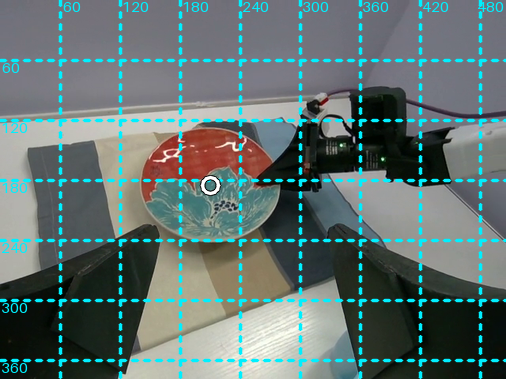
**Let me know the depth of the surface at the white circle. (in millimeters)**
529 millimeters

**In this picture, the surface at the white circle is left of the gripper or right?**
left

